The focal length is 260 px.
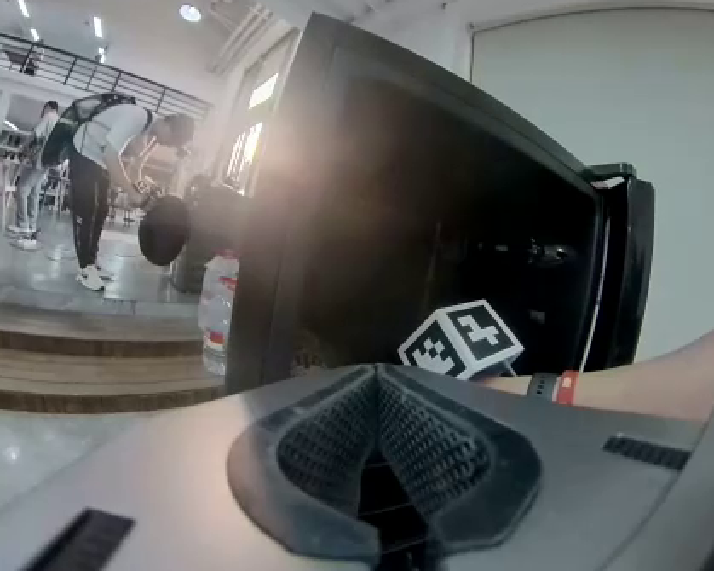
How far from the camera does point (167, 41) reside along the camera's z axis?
3841mm

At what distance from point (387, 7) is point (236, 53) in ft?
19.753

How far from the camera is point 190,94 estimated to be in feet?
16.331

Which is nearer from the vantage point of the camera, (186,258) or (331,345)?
(331,345)

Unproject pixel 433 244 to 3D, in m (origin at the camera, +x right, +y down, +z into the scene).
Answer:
(0.161, -0.084, 0.521)

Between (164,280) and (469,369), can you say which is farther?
(164,280)

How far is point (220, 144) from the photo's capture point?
5337 millimetres

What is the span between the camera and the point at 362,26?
1.653 m

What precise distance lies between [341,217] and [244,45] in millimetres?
7509

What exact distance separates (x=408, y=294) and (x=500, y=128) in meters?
0.392

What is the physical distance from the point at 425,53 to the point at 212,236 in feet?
7.418

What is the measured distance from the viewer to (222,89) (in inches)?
215.12

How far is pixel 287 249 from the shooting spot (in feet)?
0.451

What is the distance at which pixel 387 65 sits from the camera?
0.131 m

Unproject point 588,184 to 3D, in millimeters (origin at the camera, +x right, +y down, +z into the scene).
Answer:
(276, -110, 223)

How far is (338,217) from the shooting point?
0.455 metres

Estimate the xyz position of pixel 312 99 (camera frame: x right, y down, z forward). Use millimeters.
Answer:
(-27, -105, 124)

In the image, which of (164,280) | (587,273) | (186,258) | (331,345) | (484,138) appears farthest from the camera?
(164,280)

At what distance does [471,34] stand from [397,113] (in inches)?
88.56

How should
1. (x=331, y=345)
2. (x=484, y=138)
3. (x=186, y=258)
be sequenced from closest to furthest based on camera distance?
(x=484, y=138), (x=331, y=345), (x=186, y=258)

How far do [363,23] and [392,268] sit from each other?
8.629 feet

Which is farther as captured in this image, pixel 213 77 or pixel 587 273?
pixel 213 77

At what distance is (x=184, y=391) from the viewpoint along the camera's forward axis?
1288 millimetres
